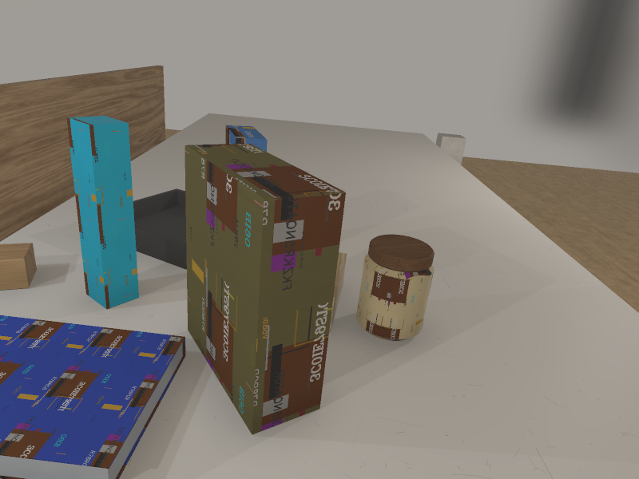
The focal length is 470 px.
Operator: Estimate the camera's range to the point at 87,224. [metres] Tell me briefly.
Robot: Its depth is about 0.484 metres.
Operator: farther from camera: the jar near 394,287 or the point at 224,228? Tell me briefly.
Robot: Farther: the jar near 394,287
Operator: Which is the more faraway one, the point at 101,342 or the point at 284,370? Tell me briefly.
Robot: That would be the point at 101,342.
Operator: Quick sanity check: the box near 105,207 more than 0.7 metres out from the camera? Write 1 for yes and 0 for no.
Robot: 0
